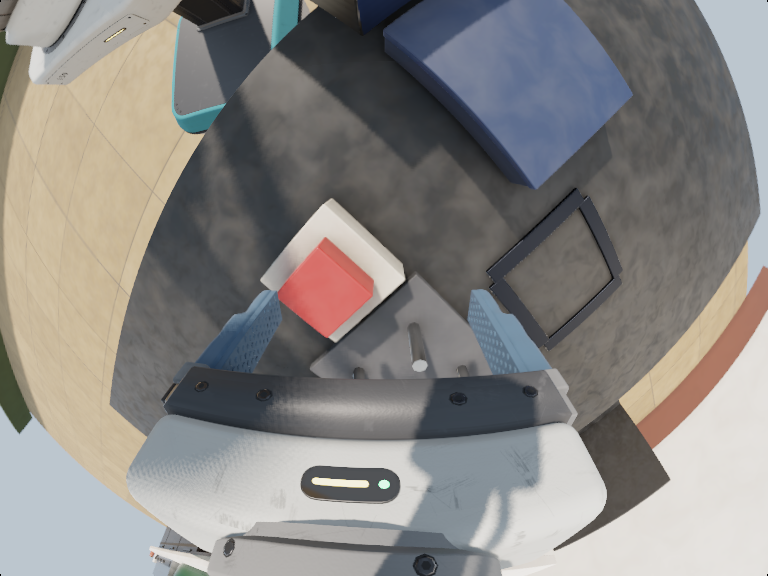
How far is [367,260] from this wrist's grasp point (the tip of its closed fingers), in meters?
0.12

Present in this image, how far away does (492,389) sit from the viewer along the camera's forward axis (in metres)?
0.07

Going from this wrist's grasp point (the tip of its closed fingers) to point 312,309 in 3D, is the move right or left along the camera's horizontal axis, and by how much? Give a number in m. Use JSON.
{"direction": "left", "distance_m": 0.060}

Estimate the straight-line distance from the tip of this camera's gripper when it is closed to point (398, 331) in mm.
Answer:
196

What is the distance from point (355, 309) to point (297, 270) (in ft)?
0.21

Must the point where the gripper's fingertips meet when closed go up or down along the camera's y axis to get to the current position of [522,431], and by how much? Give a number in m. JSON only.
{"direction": "down", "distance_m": 0.023}

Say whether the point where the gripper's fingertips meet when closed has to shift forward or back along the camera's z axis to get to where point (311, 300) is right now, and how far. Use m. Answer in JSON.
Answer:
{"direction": "forward", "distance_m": 0.094}

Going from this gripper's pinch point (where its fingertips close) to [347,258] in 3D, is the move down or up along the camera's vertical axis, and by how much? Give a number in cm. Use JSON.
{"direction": "up", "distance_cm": 3.8}

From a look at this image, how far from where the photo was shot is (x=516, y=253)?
1.038 ft

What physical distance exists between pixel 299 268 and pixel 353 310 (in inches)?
2.43

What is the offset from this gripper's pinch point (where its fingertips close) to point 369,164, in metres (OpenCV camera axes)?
(-0.009, -0.139, 0.119)

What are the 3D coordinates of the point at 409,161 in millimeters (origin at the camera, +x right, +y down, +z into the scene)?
(27, -132, 281)

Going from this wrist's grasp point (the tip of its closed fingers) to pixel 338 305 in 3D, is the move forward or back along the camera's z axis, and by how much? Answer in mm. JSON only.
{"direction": "forward", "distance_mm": 96}

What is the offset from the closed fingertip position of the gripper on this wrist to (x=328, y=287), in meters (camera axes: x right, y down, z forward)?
(-0.043, -0.010, 0.088)

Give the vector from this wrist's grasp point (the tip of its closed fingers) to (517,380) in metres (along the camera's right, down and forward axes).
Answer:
(0.043, 0.016, -0.091)

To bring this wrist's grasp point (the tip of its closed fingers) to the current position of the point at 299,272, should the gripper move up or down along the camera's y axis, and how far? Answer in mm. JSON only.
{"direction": "up", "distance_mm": 24}

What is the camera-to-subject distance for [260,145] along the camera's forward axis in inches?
10.65

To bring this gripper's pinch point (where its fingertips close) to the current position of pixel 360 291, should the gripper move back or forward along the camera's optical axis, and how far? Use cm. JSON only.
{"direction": "forward", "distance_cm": 9.0}

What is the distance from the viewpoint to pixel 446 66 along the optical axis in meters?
0.19

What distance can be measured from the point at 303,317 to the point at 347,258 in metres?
0.07
